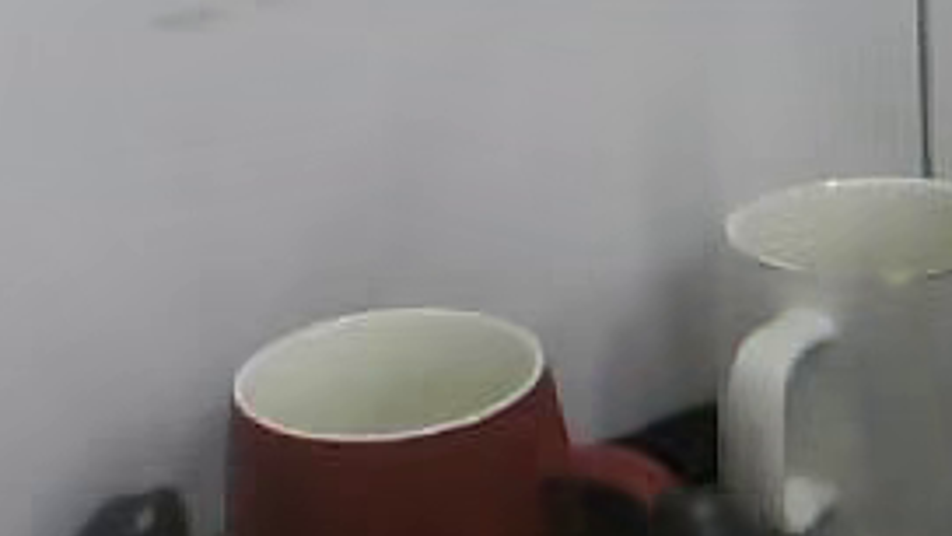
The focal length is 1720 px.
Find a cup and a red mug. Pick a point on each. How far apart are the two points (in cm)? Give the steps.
Cup: pixel (883, 415), depth ≈ 45.5 cm
Red mug: pixel (404, 460), depth ≈ 38.5 cm
Offset across the image ≈ 12.8 cm
Depth offset = 45.5 - 38.5 = 7.0 cm
Straight-line distance = sqrt(offset across the image^2 + depth offset^2) = sqrt(12.8^2 + 7.0^2) = 14.6 cm
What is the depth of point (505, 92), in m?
0.514
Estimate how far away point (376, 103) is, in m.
0.493
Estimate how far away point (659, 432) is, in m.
0.556
